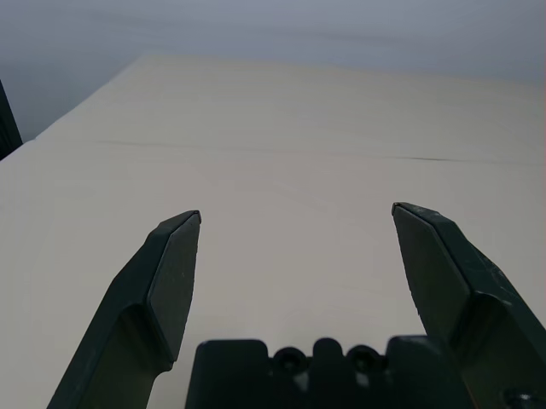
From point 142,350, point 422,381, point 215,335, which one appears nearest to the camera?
point 422,381

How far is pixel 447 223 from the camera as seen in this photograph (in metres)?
0.094

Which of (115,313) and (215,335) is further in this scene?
(215,335)

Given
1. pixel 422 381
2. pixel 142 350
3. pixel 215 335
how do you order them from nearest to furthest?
pixel 422 381 < pixel 142 350 < pixel 215 335

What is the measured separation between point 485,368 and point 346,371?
0.036 metres

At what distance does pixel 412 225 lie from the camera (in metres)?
0.104

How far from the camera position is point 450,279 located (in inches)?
3.20

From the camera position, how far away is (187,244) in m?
0.109

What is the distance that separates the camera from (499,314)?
7.0 cm

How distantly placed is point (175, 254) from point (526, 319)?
8.5 cm

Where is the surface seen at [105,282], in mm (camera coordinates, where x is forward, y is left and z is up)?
(221, 111, -51)

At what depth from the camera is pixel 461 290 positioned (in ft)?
0.250

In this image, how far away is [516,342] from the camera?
0.065m

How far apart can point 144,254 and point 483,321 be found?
83mm

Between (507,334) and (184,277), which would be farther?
(184,277)

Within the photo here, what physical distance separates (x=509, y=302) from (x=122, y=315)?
0.269 feet

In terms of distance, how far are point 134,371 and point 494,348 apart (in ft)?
0.260

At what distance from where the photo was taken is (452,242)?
87 millimetres

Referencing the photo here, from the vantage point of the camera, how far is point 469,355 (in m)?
0.078

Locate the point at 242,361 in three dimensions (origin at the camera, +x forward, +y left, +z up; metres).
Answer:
(0.063, 0.006, -0.029)

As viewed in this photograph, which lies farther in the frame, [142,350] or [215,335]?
[215,335]

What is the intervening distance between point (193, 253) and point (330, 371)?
0.068 m

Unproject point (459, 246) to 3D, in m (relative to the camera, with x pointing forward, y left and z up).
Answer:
(0.086, -0.047, -0.010)
